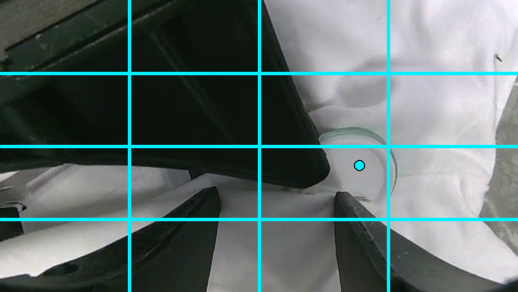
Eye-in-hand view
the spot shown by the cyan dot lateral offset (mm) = right by 31
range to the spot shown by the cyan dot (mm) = 147
